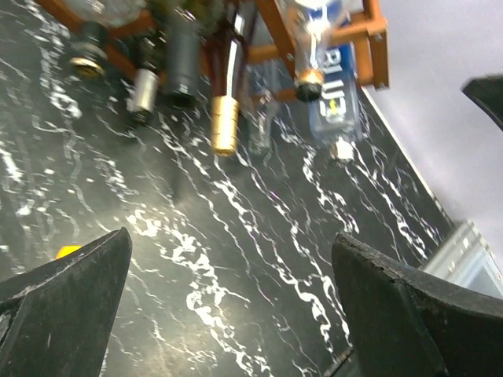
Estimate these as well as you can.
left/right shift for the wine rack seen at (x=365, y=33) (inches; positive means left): -6.2
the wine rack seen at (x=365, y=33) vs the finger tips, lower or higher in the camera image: higher
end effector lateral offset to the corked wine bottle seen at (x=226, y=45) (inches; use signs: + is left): +0.2
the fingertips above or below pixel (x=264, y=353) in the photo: above
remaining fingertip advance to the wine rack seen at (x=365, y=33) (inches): 12.4
